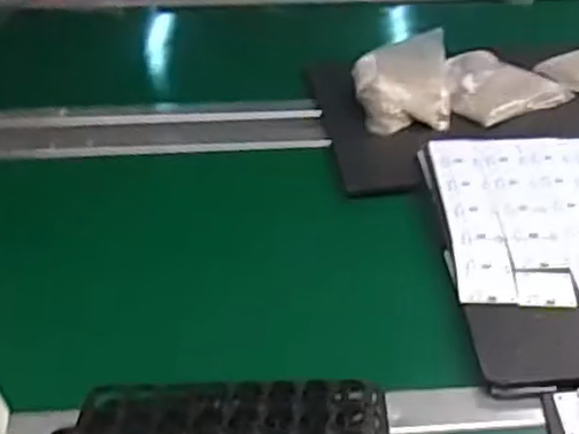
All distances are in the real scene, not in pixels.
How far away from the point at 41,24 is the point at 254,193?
5.420 ft

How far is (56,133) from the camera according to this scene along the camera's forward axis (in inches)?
38.55

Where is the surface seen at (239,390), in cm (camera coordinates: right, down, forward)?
(-3.4, 12.3, 57.9)

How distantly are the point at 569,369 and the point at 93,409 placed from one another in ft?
1.10

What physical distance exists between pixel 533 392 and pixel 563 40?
1052 millimetres

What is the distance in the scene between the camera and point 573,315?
0.62m

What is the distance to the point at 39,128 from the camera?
0.98 meters

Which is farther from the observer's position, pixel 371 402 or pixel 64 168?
pixel 64 168

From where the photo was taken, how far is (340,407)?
55.3cm

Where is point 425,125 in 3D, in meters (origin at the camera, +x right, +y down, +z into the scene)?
(0.157, -0.105, 0.935)

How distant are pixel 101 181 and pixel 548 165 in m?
0.50

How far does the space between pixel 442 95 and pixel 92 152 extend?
0.41m

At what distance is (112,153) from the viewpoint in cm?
97.4

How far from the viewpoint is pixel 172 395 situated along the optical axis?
581 mm

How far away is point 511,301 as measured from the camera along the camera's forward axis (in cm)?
64.7

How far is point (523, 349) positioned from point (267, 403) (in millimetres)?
194

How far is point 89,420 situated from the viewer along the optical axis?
0.56m

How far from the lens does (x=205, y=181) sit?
37.20 inches

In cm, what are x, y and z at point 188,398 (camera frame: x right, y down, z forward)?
(-6.9, 12.7, 57.6)
